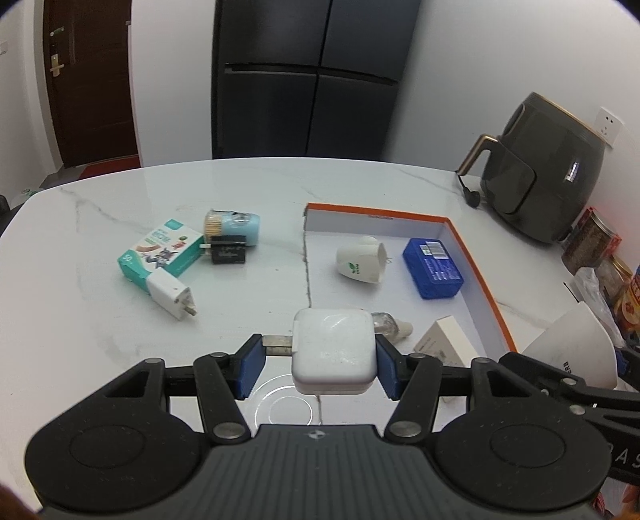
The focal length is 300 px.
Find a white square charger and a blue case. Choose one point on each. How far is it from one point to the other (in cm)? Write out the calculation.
White square charger: at (334, 352), depth ~ 12.9 cm
Blue case: at (432, 268), depth ~ 37.7 cm
Difference in the image plane ~ 14.9 cm
Depth difference = 37.7 - 12.9 = 24.8 cm
Distance = sqrt(difference in the image plane**2 + depth difference**2) = sqrt(14.9**2 + 24.8**2) = 28.9 cm
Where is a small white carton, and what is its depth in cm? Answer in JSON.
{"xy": [444, 343], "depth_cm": 27.7}
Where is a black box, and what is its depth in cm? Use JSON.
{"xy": [227, 249], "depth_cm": 35.7}
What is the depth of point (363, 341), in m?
0.13
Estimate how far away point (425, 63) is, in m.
1.06
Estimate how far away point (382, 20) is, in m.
0.94
